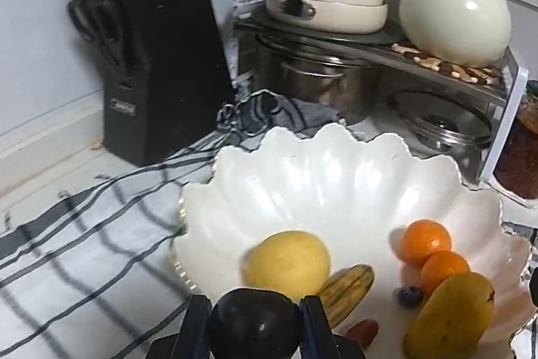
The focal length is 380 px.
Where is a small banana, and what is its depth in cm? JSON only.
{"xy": [345, 284], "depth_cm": 26.5}
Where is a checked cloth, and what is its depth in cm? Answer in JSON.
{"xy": [11, 334], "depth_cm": 24.8}
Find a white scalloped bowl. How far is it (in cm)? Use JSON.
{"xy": [321, 185], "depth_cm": 37.2}
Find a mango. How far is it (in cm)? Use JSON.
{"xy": [450, 319], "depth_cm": 22.4}
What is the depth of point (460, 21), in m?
0.37
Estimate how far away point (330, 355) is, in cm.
8.6
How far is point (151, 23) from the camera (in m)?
0.32
